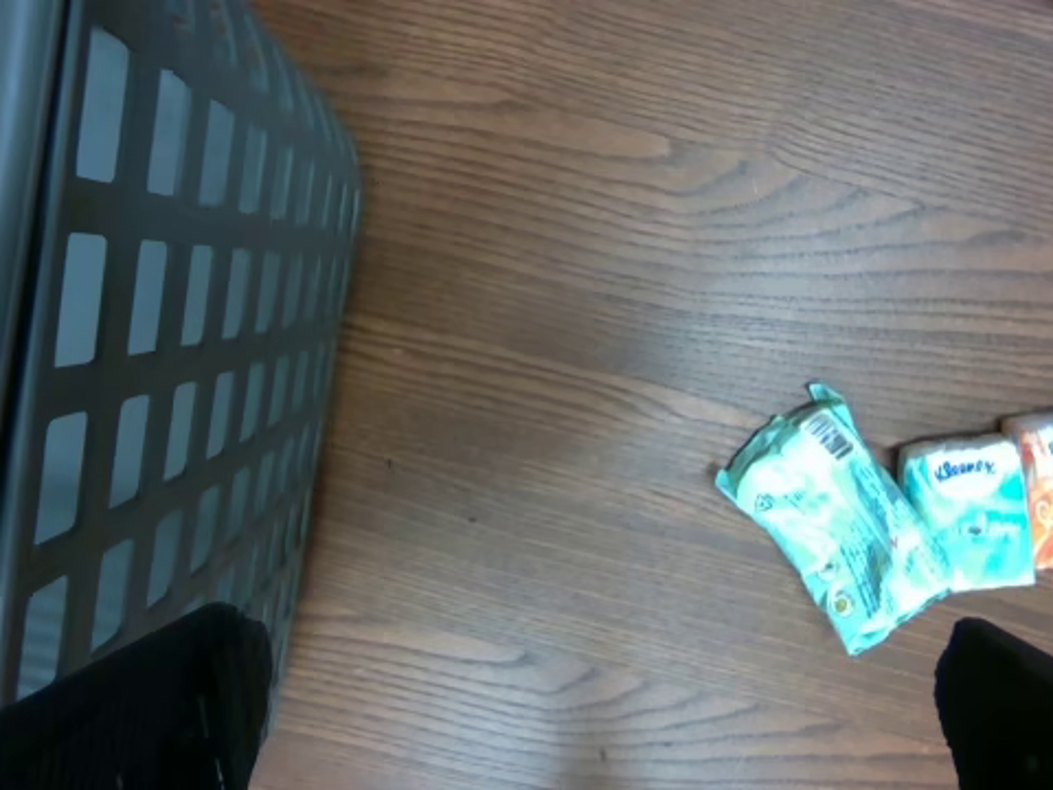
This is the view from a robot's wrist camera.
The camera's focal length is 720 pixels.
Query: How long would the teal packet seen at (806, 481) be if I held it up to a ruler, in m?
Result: 0.116 m
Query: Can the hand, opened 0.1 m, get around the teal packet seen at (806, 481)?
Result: yes
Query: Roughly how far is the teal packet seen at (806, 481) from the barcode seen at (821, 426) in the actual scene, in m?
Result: 0.029 m
